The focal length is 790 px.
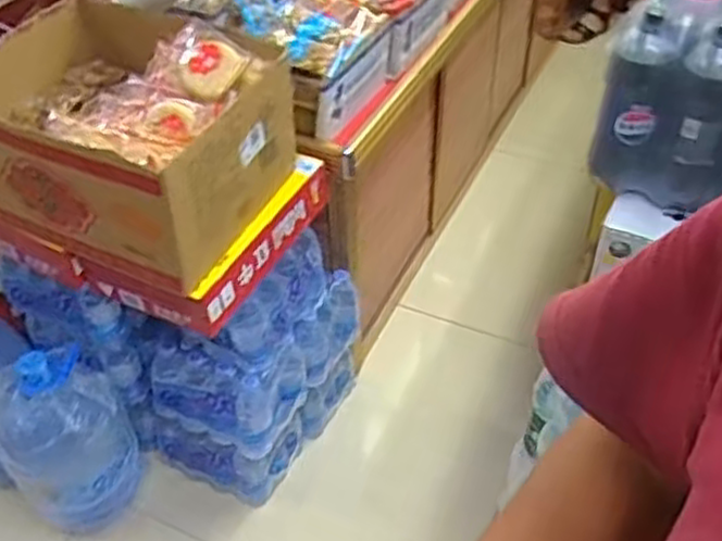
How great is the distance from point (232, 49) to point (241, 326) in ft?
1.562

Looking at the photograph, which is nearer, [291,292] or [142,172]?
[142,172]

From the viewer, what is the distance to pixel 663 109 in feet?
3.883

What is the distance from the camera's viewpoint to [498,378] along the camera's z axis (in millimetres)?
2023

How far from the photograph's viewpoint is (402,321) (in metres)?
1.981

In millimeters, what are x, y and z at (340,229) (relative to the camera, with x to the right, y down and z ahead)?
(-46, -92, 1783)

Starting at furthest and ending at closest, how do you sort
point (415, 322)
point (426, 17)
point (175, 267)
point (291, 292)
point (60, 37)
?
point (415, 322), point (426, 17), point (291, 292), point (60, 37), point (175, 267)

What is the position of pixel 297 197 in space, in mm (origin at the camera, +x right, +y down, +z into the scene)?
(-113, -130, 1399)

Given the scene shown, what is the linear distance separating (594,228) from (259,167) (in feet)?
2.339

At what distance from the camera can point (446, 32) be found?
72.85 inches

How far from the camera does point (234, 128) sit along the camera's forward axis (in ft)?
3.705

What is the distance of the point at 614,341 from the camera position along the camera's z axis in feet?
1.252

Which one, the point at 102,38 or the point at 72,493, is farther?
the point at 72,493

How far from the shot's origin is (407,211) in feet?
6.655

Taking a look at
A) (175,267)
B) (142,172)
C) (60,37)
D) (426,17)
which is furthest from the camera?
(426,17)

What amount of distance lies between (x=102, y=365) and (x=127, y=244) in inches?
17.07

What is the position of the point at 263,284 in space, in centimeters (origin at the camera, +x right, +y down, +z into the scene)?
(-17.0, 2.4, 138.3)

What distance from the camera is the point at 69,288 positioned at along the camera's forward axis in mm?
1435

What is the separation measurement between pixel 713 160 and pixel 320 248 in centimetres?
71.1

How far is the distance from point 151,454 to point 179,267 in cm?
65.6

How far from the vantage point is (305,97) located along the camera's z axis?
139.3 centimetres

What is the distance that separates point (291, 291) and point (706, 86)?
0.768 metres
